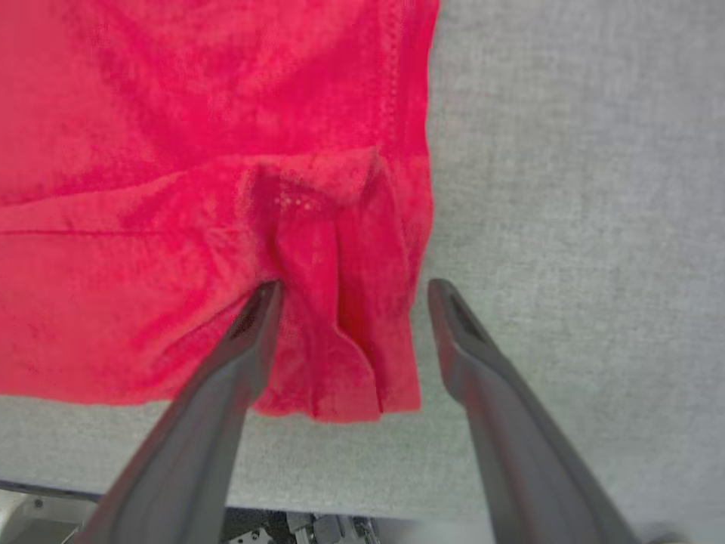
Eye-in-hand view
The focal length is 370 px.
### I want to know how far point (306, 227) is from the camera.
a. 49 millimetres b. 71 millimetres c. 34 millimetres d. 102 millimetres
d.

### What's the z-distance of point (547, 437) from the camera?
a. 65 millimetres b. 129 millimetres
a.

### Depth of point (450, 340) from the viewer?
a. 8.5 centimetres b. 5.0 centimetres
a.

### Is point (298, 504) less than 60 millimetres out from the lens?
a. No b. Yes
a.

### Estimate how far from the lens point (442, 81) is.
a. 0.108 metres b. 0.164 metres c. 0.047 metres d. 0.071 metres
a.

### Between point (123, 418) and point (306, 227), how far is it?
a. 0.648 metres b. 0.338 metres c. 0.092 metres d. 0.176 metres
c.

